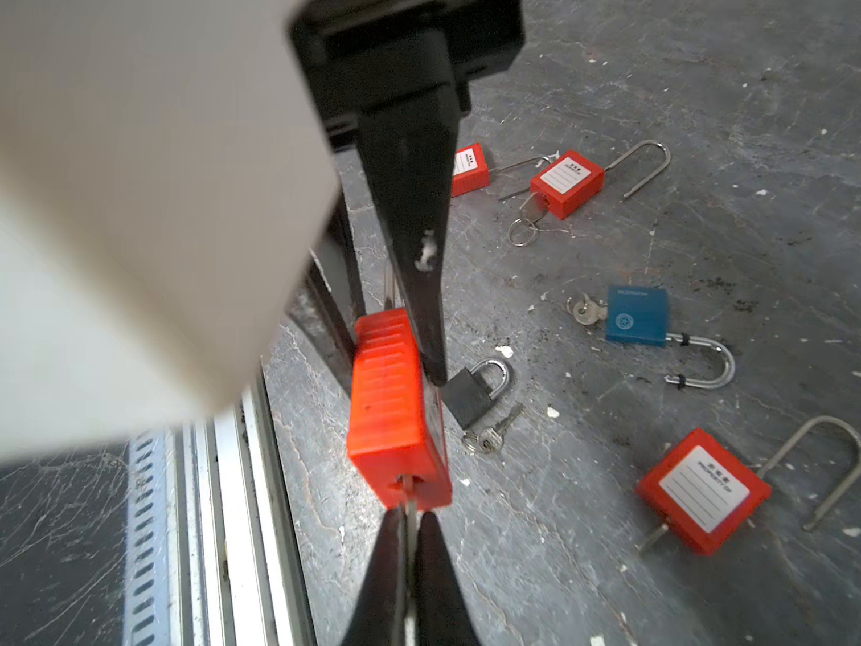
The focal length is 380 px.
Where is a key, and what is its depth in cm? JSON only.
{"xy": [490, 438], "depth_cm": 25.8}
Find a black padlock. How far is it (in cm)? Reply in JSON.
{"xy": [467, 395], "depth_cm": 26.6}
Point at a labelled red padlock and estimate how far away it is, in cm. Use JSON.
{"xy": [702, 490], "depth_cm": 19.7}
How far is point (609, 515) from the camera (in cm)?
22.0
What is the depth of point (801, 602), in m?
0.182
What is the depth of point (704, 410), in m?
0.230
